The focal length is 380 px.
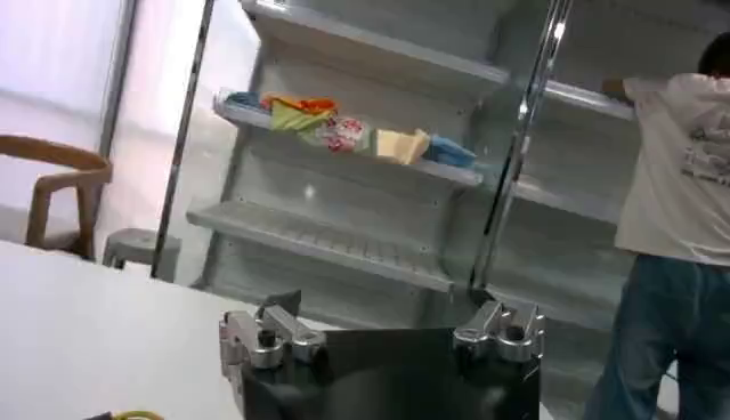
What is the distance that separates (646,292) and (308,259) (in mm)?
1173

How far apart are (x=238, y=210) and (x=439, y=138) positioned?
777mm

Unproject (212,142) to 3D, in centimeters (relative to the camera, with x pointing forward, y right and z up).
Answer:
(129.1, -53.8, 25.7)

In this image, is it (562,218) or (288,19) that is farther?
(562,218)

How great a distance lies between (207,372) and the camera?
367mm

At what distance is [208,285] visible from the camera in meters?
1.594

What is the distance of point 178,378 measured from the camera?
349 millimetres

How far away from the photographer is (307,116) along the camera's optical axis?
115.6cm

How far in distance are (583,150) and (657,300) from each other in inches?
21.54

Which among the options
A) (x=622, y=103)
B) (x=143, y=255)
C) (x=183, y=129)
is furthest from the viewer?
(x=143, y=255)

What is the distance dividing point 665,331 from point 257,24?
1632 mm

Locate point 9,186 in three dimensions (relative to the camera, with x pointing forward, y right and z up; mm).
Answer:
(1770, -1702, 145)

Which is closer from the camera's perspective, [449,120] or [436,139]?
[436,139]

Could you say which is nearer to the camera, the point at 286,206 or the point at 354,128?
the point at 354,128

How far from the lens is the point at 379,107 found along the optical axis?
1538mm

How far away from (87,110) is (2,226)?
2.210 ft

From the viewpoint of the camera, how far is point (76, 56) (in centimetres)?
174.6

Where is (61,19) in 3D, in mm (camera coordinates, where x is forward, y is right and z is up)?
(1728, -1424, 909)

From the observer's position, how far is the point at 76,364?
0.330 meters

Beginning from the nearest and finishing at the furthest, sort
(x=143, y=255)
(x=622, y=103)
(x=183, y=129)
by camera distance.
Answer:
(x=183, y=129), (x=622, y=103), (x=143, y=255)

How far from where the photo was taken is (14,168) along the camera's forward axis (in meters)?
1.753

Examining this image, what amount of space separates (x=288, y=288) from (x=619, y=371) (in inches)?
47.24

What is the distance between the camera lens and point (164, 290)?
20.08 inches
